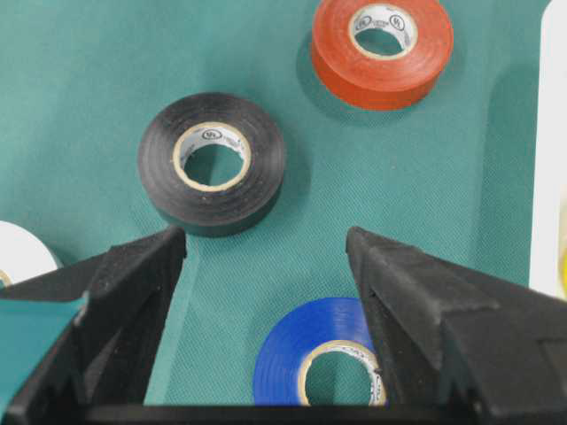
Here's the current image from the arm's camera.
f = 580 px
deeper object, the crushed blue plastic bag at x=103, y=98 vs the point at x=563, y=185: No crushed blue plastic bag visible
